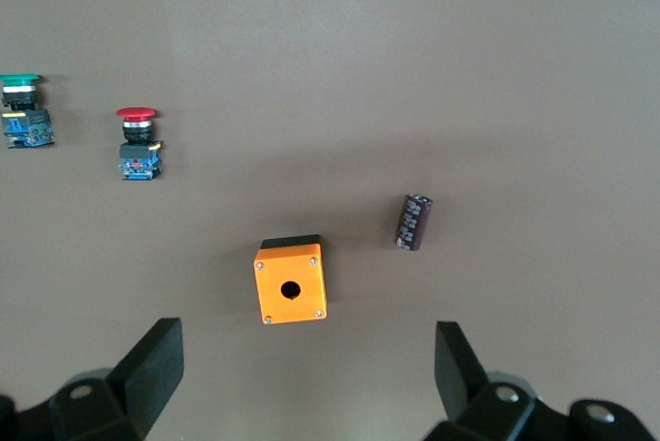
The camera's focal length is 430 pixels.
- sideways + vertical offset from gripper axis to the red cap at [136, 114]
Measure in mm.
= left: 204, then up: 89
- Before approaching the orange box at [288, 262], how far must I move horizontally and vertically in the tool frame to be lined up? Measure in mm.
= left: 45, then down: 71
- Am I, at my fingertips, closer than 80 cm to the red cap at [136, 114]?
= Yes
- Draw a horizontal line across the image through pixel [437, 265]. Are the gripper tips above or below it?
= Below
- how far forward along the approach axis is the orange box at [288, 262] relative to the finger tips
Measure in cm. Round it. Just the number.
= 30
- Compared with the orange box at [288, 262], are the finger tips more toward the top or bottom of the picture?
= Bottom
